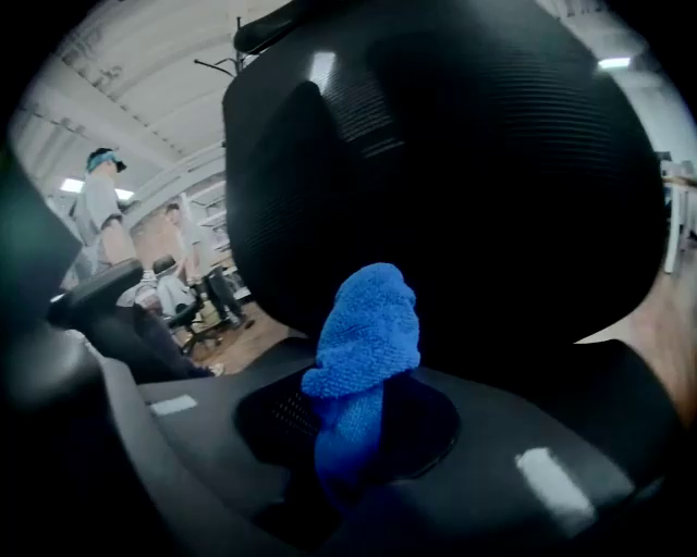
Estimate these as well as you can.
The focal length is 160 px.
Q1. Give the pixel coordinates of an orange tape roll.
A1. I can't see the orange tape roll here.

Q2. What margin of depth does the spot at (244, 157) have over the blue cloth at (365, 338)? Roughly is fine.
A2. 7 centimetres

